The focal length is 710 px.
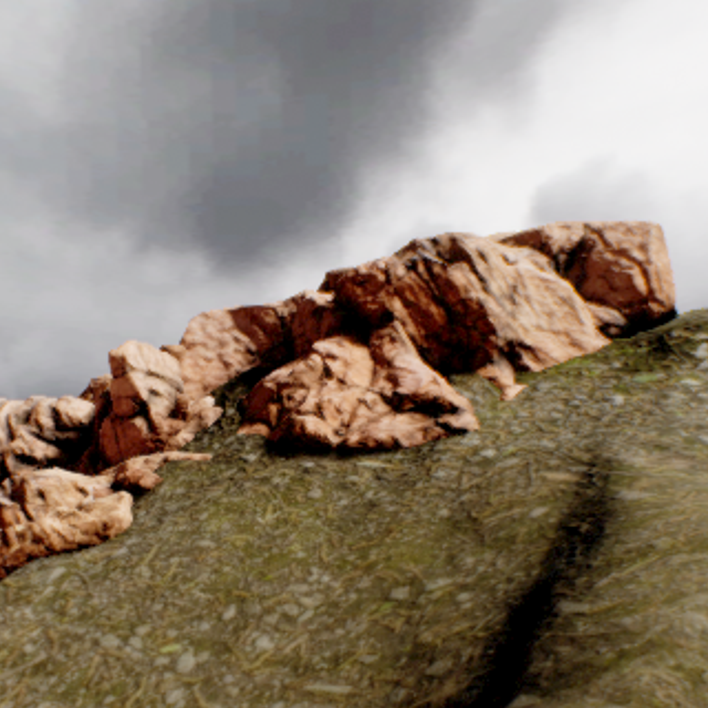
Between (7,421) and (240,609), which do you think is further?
(7,421)

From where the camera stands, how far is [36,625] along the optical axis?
27593 mm

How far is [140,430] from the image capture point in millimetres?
49610

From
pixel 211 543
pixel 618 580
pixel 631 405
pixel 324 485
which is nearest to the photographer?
pixel 618 580

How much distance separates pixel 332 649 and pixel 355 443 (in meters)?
18.6

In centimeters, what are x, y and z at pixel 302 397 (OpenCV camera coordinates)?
(-359, 304, 4650)

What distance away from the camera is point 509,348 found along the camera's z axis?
5144 cm

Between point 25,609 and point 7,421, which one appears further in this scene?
point 7,421

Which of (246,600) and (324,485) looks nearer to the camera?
(246,600)

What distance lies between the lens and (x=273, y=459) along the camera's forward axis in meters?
42.2

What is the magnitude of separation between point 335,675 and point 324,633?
301 cm

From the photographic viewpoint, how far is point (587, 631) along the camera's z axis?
54.8 feet

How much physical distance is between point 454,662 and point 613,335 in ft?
130

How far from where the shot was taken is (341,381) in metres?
47.1

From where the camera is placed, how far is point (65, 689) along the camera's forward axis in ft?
77.8

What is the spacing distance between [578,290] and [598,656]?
4580cm

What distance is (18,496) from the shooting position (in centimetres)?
4262

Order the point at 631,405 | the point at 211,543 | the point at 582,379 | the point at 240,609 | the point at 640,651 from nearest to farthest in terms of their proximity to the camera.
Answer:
the point at 640,651 → the point at 240,609 → the point at 211,543 → the point at 631,405 → the point at 582,379

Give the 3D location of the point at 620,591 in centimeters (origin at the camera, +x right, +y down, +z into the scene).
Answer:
(681, 626, 1865)

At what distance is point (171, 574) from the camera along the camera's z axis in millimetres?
30891

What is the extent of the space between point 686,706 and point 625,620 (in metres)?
3.95

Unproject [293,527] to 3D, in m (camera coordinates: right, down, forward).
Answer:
(-3.09, 8.71, 34.19)

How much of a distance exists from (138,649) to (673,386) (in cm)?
3424
